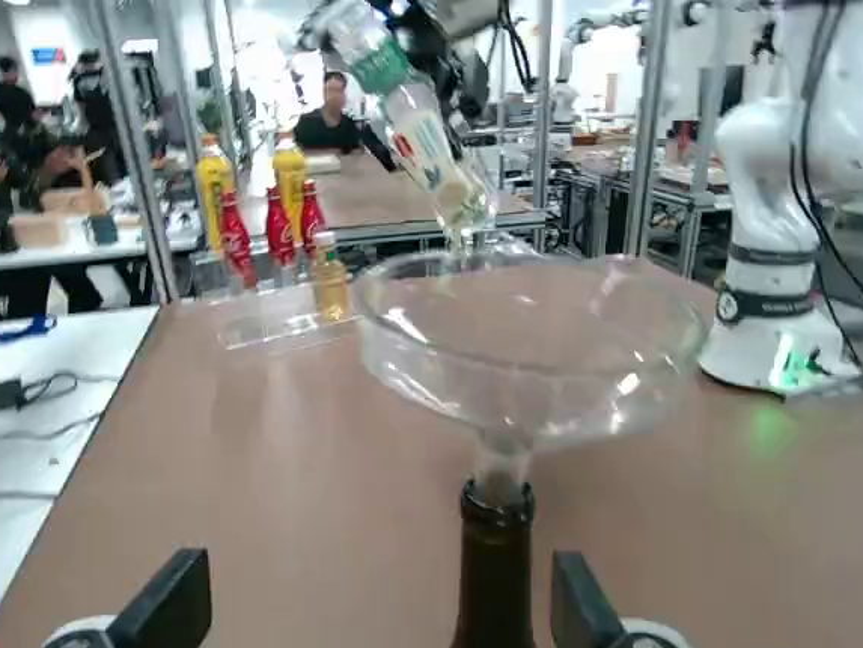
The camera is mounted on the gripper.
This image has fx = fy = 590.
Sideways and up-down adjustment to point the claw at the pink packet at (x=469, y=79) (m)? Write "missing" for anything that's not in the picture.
missing
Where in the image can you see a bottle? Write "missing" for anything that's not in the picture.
(x=491, y=633)
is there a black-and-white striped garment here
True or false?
false
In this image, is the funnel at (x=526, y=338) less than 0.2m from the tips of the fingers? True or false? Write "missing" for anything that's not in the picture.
true
